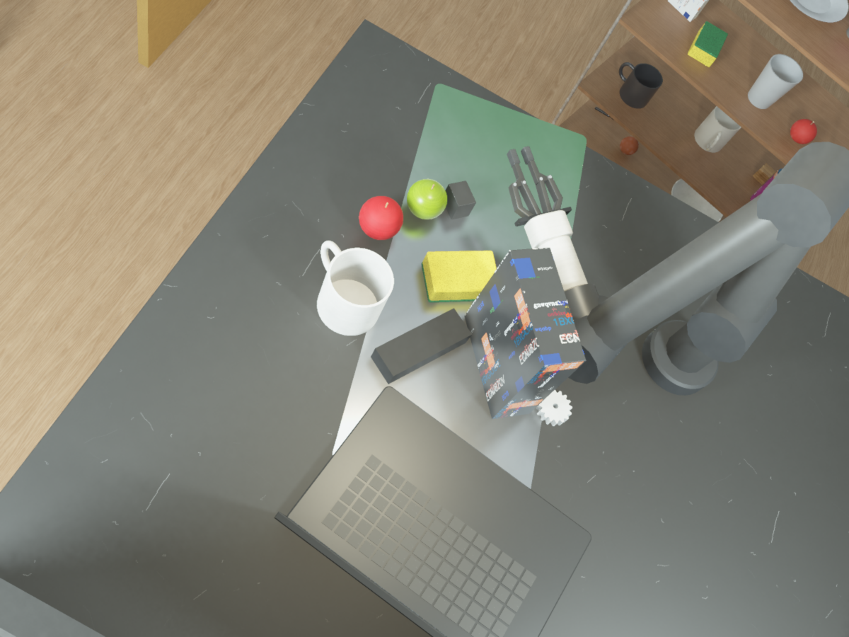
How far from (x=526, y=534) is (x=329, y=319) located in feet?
1.274

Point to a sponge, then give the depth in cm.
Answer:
(456, 274), 129.4 cm

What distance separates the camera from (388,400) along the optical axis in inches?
47.50

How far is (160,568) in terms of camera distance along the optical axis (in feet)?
3.454

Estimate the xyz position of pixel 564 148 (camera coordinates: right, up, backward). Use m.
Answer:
(0.234, 0.284, -1.501)

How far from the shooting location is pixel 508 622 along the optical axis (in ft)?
3.671

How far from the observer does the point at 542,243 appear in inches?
49.97

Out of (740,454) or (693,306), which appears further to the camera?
(693,306)

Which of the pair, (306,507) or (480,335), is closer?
(306,507)

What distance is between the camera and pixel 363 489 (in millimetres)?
1145

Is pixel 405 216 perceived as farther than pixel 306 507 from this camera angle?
Yes

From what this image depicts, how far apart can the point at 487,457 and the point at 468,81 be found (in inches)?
25.87

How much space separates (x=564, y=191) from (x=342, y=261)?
1.427ft

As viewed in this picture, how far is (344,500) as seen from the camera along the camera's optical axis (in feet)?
3.712

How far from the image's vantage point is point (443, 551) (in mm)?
1136

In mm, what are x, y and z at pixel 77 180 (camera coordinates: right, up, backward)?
(-876, 348, -2273)

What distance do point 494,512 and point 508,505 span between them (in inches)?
0.86

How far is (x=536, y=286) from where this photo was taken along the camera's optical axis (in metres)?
1.127
